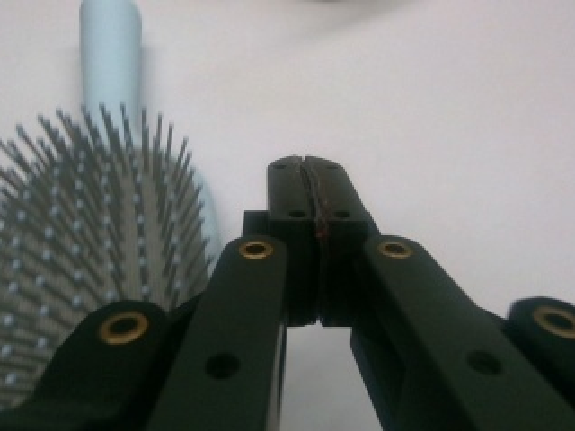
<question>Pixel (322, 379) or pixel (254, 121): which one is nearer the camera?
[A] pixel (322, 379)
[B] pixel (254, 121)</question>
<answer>[A] pixel (322, 379)</answer>
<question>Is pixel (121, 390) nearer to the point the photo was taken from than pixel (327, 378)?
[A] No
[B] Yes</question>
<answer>[B] Yes</answer>
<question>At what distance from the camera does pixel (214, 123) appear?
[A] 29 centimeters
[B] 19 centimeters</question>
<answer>[B] 19 centimeters</answer>
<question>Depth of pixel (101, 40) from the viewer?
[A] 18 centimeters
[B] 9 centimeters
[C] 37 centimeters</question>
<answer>[A] 18 centimeters</answer>
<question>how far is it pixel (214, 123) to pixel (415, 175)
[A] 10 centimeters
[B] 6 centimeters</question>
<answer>[A] 10 centimeters</answer>
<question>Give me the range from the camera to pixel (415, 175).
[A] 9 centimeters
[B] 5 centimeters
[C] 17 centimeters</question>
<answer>[C] 17 centimeters</answer>
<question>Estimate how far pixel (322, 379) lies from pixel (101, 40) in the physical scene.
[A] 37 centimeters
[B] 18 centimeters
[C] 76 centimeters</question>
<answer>[B] 18 centimeters</answer>
